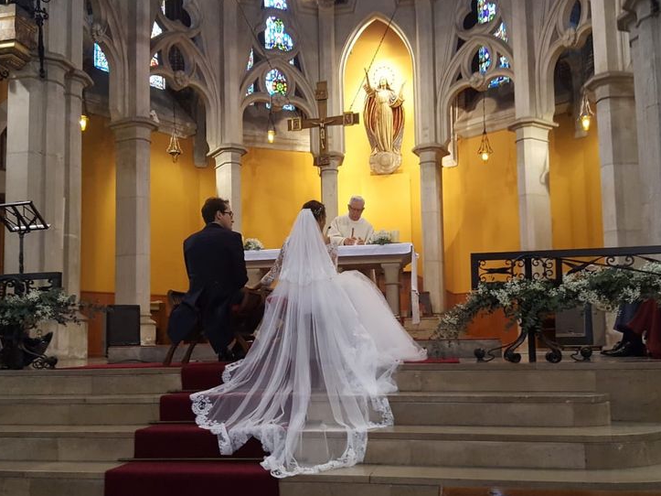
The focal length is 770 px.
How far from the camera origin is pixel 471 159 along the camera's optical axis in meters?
15.7

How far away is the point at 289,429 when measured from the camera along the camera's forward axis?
16.4 ft

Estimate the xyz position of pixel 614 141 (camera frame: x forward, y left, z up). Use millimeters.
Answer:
(10475, -3920, 1468)

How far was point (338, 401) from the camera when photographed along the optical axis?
5297 millimetres

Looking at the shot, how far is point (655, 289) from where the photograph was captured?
5840 mm

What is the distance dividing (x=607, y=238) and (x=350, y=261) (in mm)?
3651

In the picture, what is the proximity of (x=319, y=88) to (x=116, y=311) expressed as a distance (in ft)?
17.1

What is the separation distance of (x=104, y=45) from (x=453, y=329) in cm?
892

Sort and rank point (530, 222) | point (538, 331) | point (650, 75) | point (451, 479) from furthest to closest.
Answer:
1. point (530, 222)
2. point (650, 75)
3. point (538, 331)
4. point (451, 479)

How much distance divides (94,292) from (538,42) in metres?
9.33

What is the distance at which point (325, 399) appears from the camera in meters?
5.40

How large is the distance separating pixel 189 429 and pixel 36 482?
3.38ft

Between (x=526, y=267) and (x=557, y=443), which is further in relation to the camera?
(x=526, y=267)

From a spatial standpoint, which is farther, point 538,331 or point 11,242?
point 11,242

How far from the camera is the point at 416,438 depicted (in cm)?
495

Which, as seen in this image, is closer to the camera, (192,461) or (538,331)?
(192,461)

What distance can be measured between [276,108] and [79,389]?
955 centimetres

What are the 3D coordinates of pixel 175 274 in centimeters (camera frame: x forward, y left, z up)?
(1555, 312, -53)

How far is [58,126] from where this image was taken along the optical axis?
979 cm

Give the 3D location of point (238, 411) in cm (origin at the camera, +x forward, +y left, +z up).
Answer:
(538, 65, -114)

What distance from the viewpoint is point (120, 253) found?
12.8m

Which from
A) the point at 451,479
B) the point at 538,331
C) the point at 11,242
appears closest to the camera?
the point at 451,479

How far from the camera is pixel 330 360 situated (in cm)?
557
